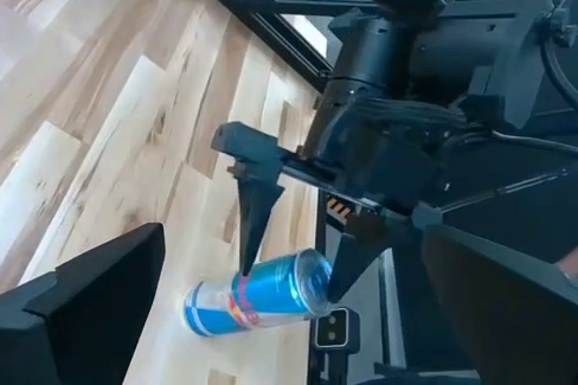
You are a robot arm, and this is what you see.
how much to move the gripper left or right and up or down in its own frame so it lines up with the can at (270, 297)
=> Left 6 mm, then down 136 mm.
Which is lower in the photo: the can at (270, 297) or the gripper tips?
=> The can at (270, 297).
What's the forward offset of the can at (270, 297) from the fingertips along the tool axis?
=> 151 mm.
